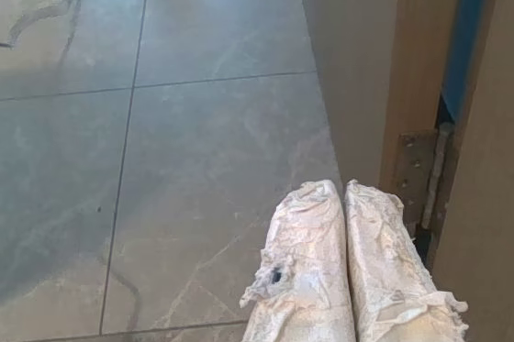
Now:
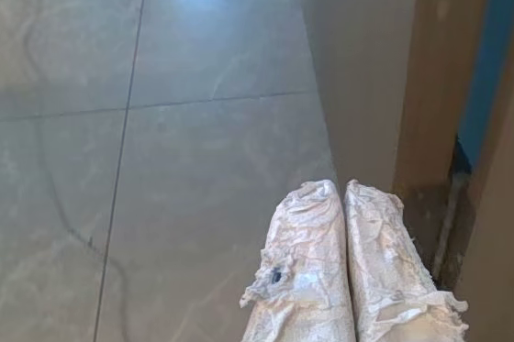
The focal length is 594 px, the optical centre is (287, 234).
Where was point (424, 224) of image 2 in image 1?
[413, 173]
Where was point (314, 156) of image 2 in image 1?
[312, 131]
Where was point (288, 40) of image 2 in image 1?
[287, 25]
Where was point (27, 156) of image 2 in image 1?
[37, 132]
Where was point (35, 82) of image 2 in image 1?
[44, 63]
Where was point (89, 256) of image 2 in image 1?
[98, 222]
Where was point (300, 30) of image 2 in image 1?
[299, 15]
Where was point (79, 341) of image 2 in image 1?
[90, 299]
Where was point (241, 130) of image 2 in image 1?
[243, 108]
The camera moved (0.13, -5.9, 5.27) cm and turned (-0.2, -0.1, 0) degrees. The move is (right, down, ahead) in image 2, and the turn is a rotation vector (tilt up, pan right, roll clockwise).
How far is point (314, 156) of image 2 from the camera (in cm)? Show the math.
In image 1: (312, 131)
Lens distortion: small
Without the rotation = (312, 131) rotated by (0.2, 0.1, 0) degrees = (313, 129)
Disparity in y = 129 - 156 = -27 px
Pixels from centre = 129 - 234 = -105 px
Depth = (focal length * move down - pixels from centre * move ahead) / disparity = (594 * (-5.9) - (-105) * 5.27) / (-27) = (-3504.6 - (-553.35)) / (-27) = -2951.25 / (-27) = 109.3 cm
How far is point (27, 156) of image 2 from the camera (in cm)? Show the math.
In image 1: (37, 132)
Lens distortion: small
Without the rotation = (37, 132) rotated by (0.2, 0.1, 0) degrees = (38, 130)
Disparity in y = 130 - 156 = -26 px
Pixels from centre = 130 - 234 = -104 px
Depth = (focal length * move down - pixels from centre * move ahead) / disparity = (594 * (-5.9) - (-104) * 5.27) / (-26) = (-3504.6 - (-548.08)) / (-26) = -2956.52 / (-26) = 113.7 cm
